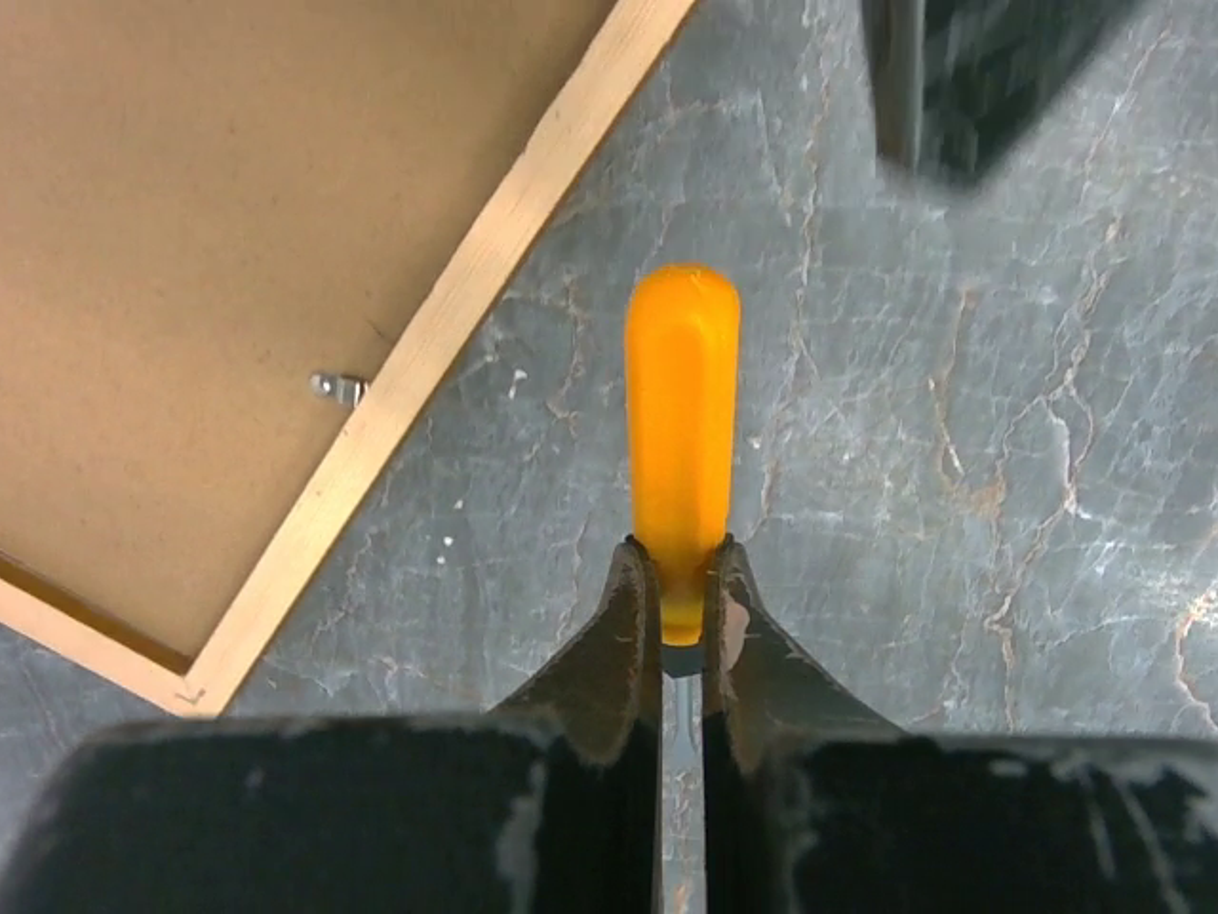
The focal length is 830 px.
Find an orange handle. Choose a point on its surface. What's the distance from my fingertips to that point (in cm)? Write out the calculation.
Where the fingertips would meet: pixel (687, 562), depth ≈ 14.9 cm
Orange handle: pixel (682, 391), depth ≈ 11.5 cm
Ahead = object depth − fingertip depth = 11.5 − 14.9 = -3.4 cm
Right of the fingertips ≈ 0.0 cm
Down from the fingertips ≈ -2.8 cm
Straight-line distance = √(ahead² + right² + down²) = √((-3.4)² + 0.0² + (-2.8)²) = 4.4 cm
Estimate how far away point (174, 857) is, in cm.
3.1
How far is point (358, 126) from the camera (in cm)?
21.9
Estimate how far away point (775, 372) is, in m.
0.249
